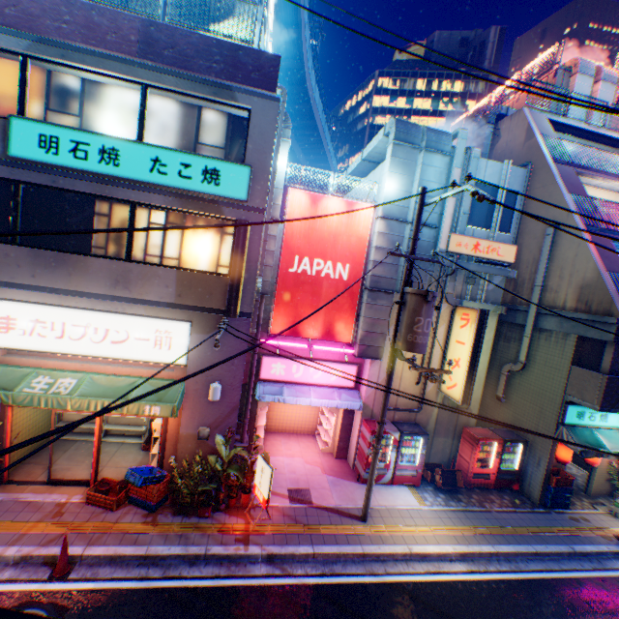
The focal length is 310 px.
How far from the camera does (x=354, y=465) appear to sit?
1216 cm

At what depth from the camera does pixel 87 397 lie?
789 cm

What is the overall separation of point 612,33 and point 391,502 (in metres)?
73.1

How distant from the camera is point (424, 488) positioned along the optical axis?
11555 millimetres

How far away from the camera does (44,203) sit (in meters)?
8.42

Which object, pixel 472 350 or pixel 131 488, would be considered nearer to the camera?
pixel 131 488

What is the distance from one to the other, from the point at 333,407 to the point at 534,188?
42.5 feet

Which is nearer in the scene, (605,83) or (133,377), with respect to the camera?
(133,377)

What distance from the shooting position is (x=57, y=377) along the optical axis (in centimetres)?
830

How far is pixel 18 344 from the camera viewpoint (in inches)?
324

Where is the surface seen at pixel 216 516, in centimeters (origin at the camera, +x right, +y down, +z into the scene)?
(-265, 589, 878)

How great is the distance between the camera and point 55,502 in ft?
27.7

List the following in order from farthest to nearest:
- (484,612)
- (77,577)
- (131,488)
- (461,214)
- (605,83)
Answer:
(605,83)
(461,214)
(131,488)
(484,612)
(77,577)

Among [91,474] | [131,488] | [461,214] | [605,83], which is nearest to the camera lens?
[131,488]

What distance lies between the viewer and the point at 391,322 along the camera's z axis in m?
11.7

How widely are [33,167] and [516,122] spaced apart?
19362 millimetres

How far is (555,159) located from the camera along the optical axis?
13492 millimetres

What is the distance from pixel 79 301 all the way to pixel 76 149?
384 centimetres

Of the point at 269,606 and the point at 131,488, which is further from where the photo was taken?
the point at 131,488

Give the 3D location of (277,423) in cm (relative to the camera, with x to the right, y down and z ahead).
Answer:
(-147, 516, 1405)

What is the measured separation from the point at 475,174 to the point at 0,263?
14826 mm

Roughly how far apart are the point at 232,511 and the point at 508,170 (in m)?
15.0

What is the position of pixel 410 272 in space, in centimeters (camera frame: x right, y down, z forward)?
(286, -105, 875)
